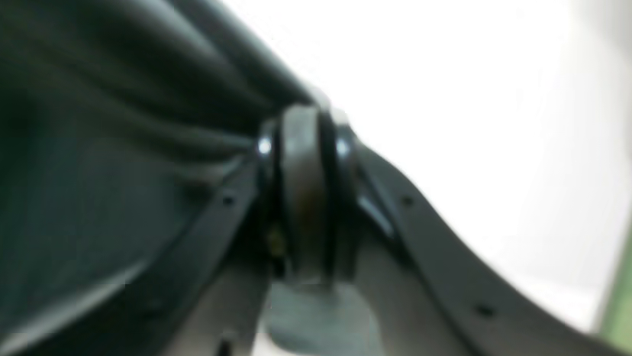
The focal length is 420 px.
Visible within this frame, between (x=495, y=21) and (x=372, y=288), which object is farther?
(x=495, y=21)

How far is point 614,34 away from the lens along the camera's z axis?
0.418 m

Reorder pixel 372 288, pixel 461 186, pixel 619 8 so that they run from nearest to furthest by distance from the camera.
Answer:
1. pixel 372 288
2. pixel 461 186
3. pixel 619 8

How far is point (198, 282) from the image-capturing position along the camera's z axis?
6.4 cm

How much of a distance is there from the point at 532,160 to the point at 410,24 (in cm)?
15.3

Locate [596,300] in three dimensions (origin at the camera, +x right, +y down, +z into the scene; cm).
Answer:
(22.5, 9.8, 33.2)

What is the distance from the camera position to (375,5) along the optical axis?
33.5 centimetres

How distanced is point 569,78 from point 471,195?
17.2 centimetres

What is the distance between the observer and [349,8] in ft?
1.073

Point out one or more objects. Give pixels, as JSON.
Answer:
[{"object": "t-shirt", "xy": [23, 123]}]

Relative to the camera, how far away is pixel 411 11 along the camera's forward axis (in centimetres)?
34.6

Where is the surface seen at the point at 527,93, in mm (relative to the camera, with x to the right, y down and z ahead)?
(187, -75, 364)

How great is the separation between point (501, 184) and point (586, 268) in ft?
0.328

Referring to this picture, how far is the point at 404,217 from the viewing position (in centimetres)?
7.8

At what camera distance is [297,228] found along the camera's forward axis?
3.80 inches

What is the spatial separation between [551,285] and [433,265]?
311 millimetres

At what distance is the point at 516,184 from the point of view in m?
0.336

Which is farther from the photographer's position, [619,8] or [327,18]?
[619,8]
